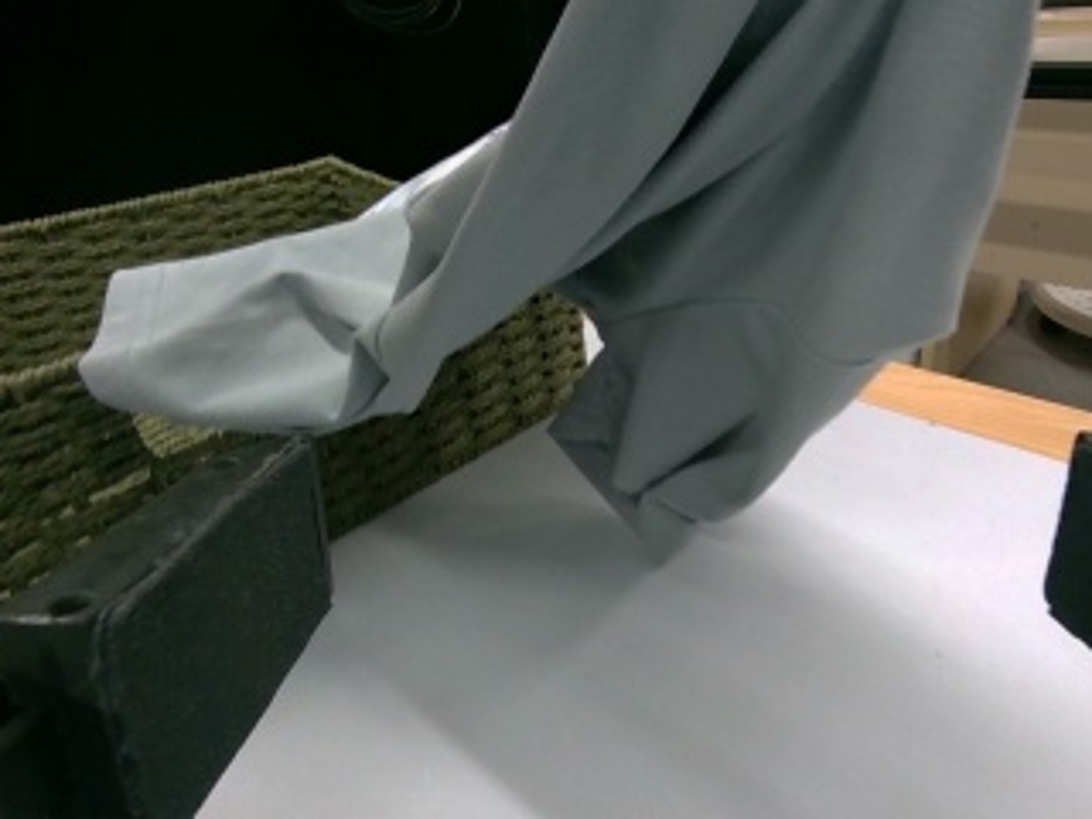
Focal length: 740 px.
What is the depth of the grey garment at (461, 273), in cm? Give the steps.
Real span ≈ 29.4 cm
Edges: (121, 273), (964, 273)
Apparent span = 964 − 121 = 843 px
Depth = focal length × real span ÷ apparent span = 740 × 29.4 ÷ 843 = 25.8 cm
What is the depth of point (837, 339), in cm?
24.4
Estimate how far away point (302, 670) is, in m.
0.278
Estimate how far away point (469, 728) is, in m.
0.251
